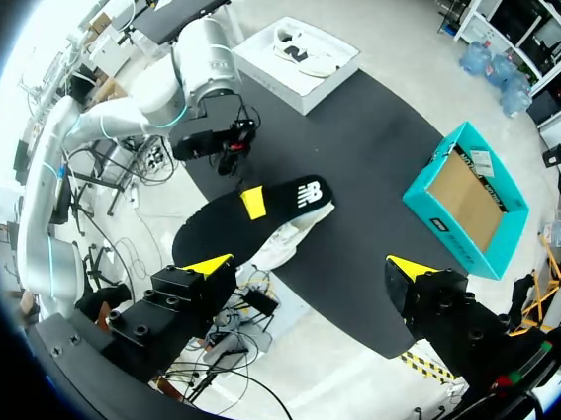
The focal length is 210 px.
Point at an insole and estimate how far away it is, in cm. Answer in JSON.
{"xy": [221, 229], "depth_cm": 23.1}
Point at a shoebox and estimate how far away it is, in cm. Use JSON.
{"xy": [464, 195], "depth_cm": 57.6}
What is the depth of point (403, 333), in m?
0.503
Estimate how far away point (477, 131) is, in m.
0.464
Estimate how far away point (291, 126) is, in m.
0.648
